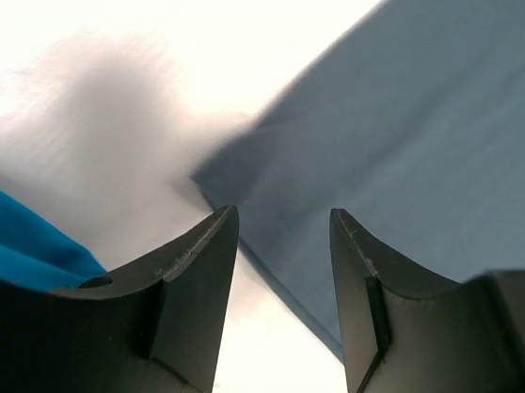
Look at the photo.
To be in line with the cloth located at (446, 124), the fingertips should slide 9.8 centimeters to the right.
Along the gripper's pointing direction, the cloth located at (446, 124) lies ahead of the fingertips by 8.7 centimeters.
